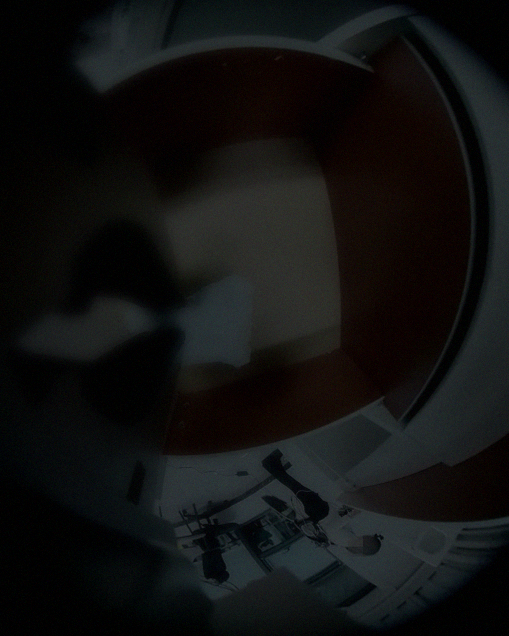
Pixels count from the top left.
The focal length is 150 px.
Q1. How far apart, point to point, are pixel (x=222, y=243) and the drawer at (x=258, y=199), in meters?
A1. 0.064

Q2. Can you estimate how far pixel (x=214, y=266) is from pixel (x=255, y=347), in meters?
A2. 0.118

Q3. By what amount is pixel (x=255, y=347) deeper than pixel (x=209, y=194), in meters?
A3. 0.079

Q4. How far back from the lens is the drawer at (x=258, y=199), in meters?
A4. 0.138

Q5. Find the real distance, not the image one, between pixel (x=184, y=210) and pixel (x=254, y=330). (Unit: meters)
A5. 0.165

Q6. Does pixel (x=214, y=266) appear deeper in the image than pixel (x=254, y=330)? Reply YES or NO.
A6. NO

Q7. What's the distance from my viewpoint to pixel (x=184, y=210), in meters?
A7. 0.131

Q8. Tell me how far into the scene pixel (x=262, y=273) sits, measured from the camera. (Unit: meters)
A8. 0.172

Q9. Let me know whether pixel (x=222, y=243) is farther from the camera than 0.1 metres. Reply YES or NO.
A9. YES

